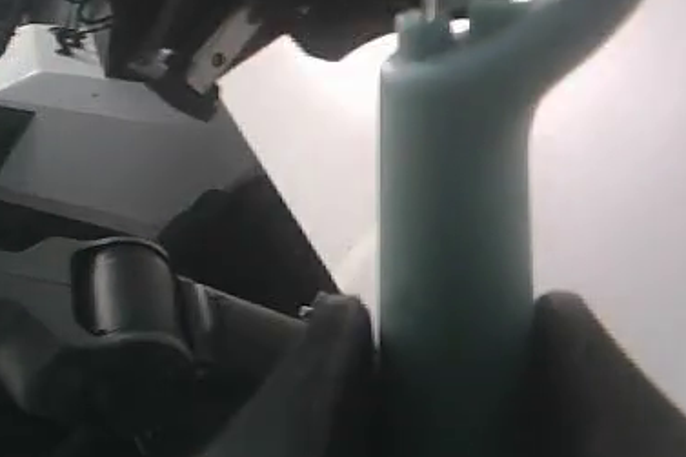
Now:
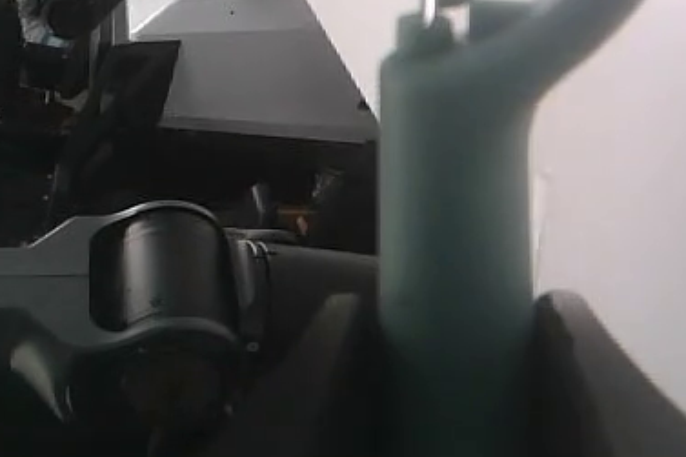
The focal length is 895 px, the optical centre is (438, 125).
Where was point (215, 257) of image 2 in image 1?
[173, 292]
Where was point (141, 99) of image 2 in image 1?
out of view
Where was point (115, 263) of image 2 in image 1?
[88, 282]
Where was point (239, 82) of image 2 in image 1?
[84, 165]
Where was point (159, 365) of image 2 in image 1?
[127, 371]
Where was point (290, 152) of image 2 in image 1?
hidden
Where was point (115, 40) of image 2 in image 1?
out of view
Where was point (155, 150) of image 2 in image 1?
out of view
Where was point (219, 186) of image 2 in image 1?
hidden
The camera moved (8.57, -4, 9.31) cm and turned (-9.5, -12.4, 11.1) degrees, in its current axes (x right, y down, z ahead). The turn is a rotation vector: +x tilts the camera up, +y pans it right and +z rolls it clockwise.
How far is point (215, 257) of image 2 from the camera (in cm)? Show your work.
Match in image 1: (173, 292)
Lens distortion: small
Corrected for the turn = (173, 292) rotated by (9.5, 12.4, -11.1) degrees = (397, 166)
Parallax in x = 397 - 215 = 182 px
Pixels from centre = 397 - 438 = -41 px
Depth = (focal length · move right - pixels from centre · move ahead) / parallax = (895 · 8.57 - (-41) · 9.31) / 182 = (7670.15 - (-381.71)) / 182 = 8051.86 / 182 = 44.2 cm
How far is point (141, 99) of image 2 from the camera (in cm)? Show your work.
Match in image 1: out of view, so can't triangulate
Estimated depth ≈ 163.6 cm
